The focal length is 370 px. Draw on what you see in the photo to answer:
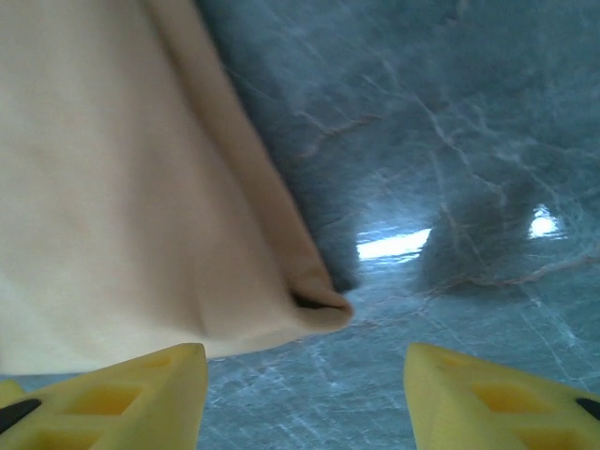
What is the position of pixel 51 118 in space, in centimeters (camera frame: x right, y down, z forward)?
(-7.0, -2.9, 10.1)

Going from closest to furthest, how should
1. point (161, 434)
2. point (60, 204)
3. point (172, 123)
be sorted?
point (161, 434) < point (172, 123) < point (60, 204)

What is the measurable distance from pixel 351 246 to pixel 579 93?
0.198 feet

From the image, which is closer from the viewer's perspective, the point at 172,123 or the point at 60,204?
the point at 172,123

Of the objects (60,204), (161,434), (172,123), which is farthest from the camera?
(60,204)

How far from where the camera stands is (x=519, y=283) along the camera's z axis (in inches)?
3.63

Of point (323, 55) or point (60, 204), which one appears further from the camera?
point (60, 204)

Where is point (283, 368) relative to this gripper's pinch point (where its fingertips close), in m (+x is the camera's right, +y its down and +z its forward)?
(-0.008, 0.022, 0.050)

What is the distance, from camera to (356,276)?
10.8cm

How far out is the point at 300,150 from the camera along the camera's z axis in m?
0.093

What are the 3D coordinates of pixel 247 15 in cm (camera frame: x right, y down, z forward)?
(-1.2, -4.5, 8.0)

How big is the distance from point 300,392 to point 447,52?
0.132 meters

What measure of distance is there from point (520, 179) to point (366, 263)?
4.4 centimetres

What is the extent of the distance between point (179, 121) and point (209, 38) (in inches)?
0.80

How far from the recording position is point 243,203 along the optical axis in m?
0.097

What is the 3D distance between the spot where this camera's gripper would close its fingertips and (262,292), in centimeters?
2.1

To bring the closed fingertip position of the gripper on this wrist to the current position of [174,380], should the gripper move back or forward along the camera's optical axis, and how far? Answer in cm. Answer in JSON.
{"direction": "back", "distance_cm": 2.0}

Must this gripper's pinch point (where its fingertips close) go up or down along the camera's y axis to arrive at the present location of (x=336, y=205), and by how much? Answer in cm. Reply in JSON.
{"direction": "up", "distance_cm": 3.9}

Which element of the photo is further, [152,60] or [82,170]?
[82,170]

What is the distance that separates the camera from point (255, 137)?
0.093m

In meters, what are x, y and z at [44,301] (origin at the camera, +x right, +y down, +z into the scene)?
(-0.100, 0.031, 0.139)

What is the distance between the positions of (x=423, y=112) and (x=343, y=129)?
1.8 centimetres

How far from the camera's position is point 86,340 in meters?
0.144

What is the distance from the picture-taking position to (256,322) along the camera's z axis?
0.105m

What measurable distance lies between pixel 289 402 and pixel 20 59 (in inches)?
5.89

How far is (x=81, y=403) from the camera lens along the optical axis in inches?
2.62

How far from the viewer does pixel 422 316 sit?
4.24 inches
